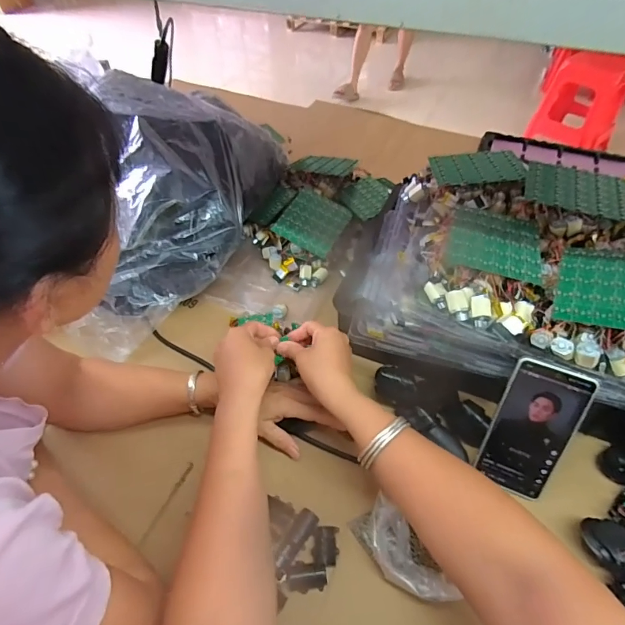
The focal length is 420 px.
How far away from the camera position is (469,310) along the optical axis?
467 mm

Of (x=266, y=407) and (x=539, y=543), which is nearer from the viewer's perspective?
(x=539, y=543)

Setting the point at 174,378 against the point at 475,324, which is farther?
the point at 174,378

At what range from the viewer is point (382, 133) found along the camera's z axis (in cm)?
109.8

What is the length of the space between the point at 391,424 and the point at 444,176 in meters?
0.386

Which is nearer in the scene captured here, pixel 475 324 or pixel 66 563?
pixel 66 563

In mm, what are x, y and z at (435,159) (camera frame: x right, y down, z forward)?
(194, -241, 657)

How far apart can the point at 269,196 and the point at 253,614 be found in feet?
2.146

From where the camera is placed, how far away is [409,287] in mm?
528

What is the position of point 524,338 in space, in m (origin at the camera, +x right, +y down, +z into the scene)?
(0.232, 0.029, 0.456)

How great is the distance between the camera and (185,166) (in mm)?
647

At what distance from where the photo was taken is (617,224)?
0.538m

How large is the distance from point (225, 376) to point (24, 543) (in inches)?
9.43

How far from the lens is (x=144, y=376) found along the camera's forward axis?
0.547 meters

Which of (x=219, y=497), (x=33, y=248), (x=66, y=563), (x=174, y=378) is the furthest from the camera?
(x=174, y=378)

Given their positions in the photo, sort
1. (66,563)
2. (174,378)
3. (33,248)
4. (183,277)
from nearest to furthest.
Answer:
(33,248), (66,563), (174,378), (183,277)

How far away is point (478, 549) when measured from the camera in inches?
13.17

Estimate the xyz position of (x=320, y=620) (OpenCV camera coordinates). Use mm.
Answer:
(8, 305, 411)

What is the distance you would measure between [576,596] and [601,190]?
490mm

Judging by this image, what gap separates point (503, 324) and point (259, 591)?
0.354 meters

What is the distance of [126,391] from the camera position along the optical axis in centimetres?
53.3

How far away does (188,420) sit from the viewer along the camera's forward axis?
549 millimetres

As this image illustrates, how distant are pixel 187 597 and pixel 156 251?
1.548ft
